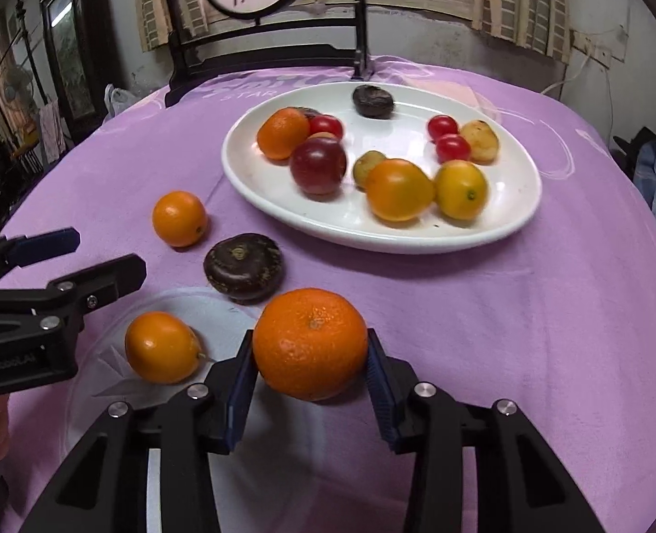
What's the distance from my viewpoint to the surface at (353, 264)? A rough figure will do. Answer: 16 centimeters
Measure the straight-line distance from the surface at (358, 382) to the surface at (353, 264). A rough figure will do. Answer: 7 centimeters
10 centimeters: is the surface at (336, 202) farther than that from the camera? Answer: yes
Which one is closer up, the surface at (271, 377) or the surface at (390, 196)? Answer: the surface at (271, 377)
